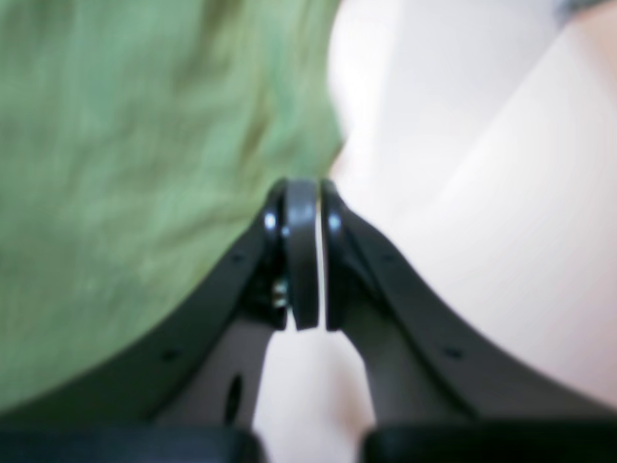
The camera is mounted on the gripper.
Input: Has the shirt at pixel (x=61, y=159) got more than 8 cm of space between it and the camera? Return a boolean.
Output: True
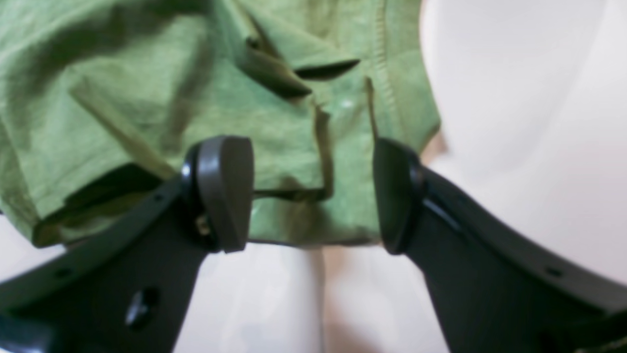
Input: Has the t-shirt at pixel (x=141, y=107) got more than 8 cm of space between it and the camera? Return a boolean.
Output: True
